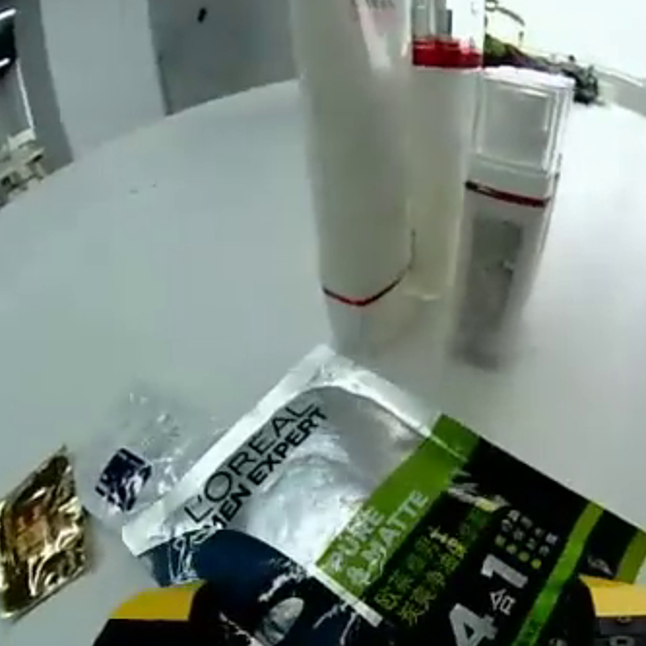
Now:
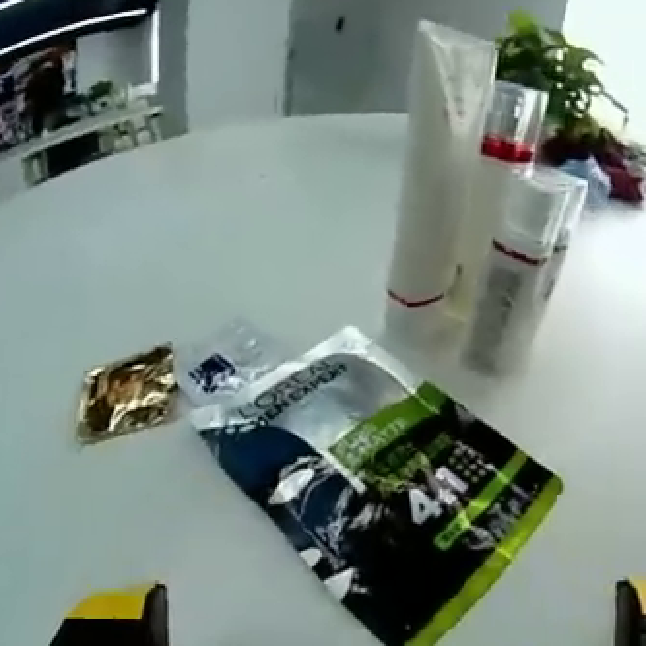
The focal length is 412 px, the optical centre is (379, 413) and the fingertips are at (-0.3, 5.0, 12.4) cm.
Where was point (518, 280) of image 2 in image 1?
[520, 235]
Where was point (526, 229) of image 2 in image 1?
[517, 157]
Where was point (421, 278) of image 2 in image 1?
[367, 261]
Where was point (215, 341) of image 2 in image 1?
[116, 428]
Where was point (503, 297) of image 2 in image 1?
[499, 264]
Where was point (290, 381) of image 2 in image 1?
[247, 450]
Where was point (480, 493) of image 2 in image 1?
[545, 584]
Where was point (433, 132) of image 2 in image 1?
[343, 51]
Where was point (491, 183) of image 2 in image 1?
[436, 103]
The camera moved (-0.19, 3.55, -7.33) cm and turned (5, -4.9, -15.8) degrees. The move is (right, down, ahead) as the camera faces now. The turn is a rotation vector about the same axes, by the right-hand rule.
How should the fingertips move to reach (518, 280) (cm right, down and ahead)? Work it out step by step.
In image 1: (520, 235)
Lens distortion: significant, but it mostly cancels in the depth
With the camera's turn undone = (520, 235) rotated by (-5, 4.9, 15.8) degrees = (595, 320)
Shift in x = 595 − 518 = 77 px
Pixels from centre = 595 − 379 = 216 px
Depth = (focal length × move right − pixels from centre × move ahead) ÷ shift = (412 × (-0.19) − 216 × (-7.33)) ÷ 77 = (-78.28 − (-1583.28)) ÷ 77 = 1505 ÷ 77 = 19.5 cm
Right of the camera ≈ 7.1 cm
Down from the camera ≈ -6.8 cm
From the fingertips = (right, down, depth) − fingertips = (7.1, -6.8, 19.5) − (-0.3, 5.0, 12.4) = (7.4, -11.8, 7.1) cm
Between the fingers? no
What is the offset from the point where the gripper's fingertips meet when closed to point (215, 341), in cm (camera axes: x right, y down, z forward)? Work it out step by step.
In image 1: (116, 428)
Lens distortion: significant, but it mostly cancels in the depth
With the camera's turn undone = (116, 428) rotated by (-5, 4.9, 15.8) degrees = (164, 398)
Shift in y = 398 − 341 = 57 px
Pixels from centre = 398 − 413 = -15 px
Depth = (focal length × move down − pixels from centre × move ahead) ÷ shift = (412 × 3.55 − (-15) × (-7.33)) ÷ 57 = (1462.6 − 109.95) ÷ 57 = 1352.65 ÷ 57 = 23.7 cm
Right of the camera ≈ -10.2 cm
Down from the camera ≈ -4.4 cm
From the fingertips = (right, down, depth) − fingertips = (-10.2, -4.4, 23.7) − (-0.3, 5.0, 12.4) = (-9.9, -9.4, 11.3) cm
Between the fingers? no
